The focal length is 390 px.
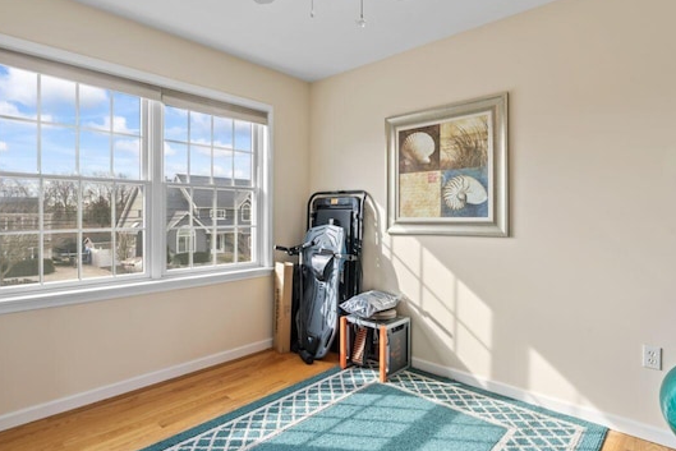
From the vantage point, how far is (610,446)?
2.33m

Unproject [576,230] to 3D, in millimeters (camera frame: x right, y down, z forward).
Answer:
(1500, 28, 2588)

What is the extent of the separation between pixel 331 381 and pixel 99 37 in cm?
300

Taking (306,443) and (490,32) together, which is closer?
(306,443)

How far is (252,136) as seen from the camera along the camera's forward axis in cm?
372

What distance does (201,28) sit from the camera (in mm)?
2876

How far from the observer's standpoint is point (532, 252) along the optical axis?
276 cm

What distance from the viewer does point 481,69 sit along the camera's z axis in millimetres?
2938

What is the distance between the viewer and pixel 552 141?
2.66 meters

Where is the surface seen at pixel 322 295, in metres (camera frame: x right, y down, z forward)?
(-0.15, 0.63, 3.56)

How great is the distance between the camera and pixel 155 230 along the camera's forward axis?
9.74 feet

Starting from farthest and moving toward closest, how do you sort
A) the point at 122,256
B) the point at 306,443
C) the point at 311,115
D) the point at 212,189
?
the point at 311,115
the point at 212,189
the point at 122,256
the point at 306,443

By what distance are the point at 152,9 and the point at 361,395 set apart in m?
3.05

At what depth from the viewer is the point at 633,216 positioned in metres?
2.40

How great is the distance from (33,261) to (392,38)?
303 centimetres

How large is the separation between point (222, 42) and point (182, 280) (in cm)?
196

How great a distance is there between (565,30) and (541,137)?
0.68 m

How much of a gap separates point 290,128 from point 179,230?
1533 millimetres

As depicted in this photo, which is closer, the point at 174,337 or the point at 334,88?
the point at 174,337

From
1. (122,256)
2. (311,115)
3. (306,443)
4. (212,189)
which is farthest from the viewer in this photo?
(311,115)

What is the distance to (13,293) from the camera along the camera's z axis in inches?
91.7

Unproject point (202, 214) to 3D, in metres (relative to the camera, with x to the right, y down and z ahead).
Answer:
(-1.19, -0.10, 3.35)

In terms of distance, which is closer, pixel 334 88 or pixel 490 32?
pixel 490 32
